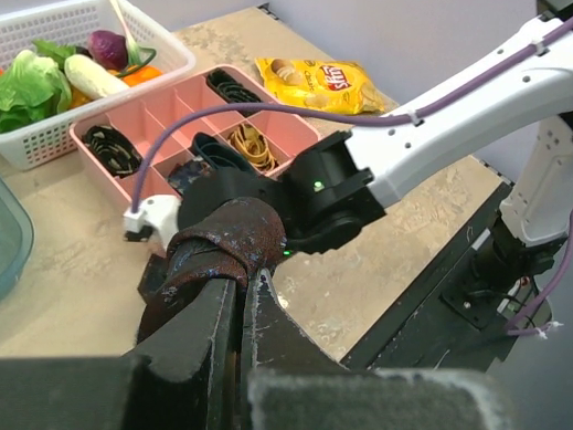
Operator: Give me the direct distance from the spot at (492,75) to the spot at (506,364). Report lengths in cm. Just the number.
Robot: 42.5
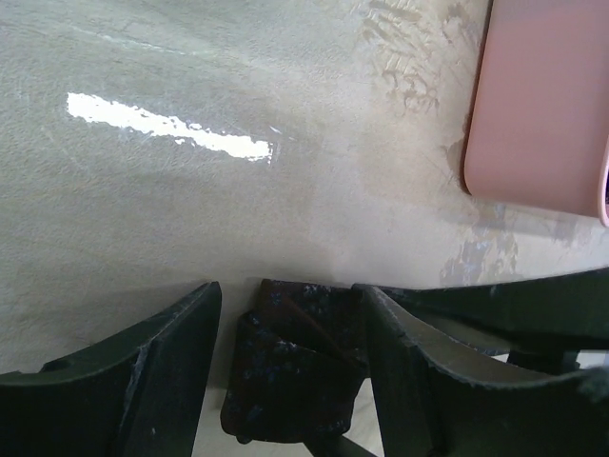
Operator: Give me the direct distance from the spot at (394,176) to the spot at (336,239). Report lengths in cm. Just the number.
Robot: 5.4
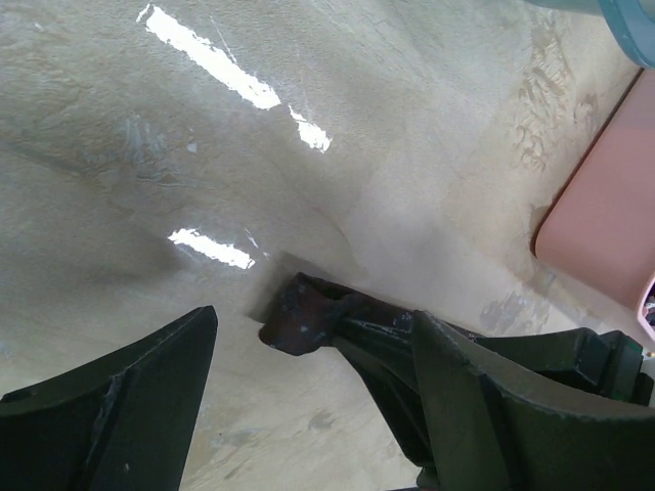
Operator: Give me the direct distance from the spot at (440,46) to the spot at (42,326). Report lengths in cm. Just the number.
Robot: 20.4
